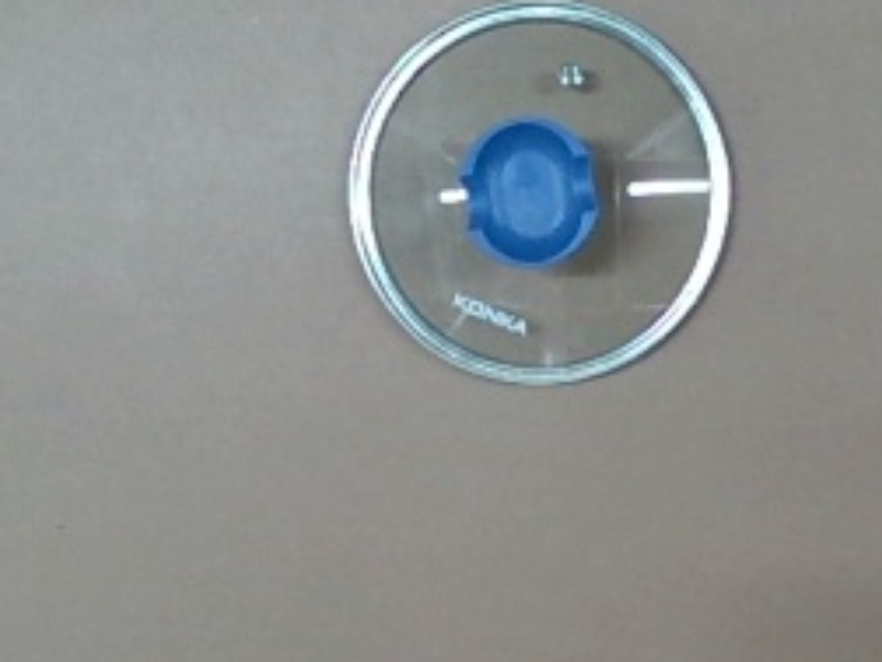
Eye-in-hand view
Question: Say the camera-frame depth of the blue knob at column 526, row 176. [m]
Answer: 0.563

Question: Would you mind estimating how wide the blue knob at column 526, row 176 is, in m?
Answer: 0.054

